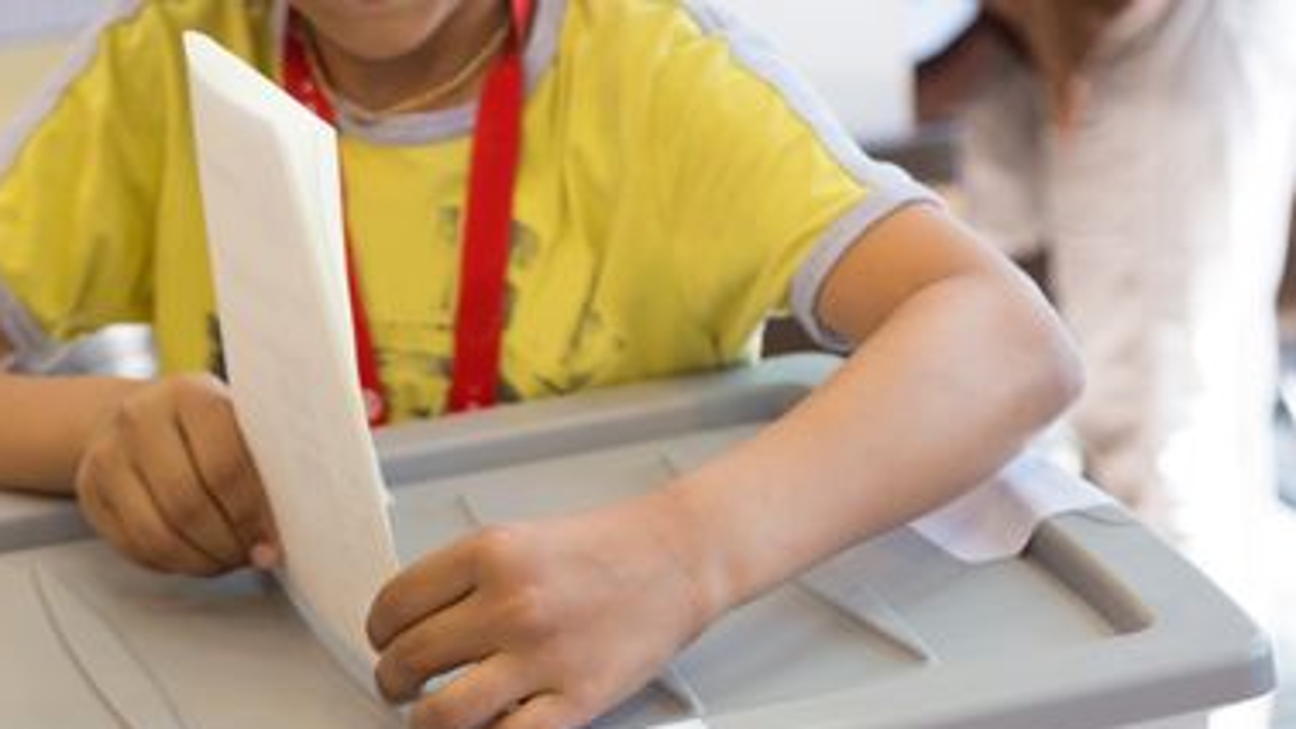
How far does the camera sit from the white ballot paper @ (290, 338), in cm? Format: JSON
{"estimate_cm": 129.8}
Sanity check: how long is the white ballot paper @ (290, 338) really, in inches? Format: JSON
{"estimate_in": 8.4}
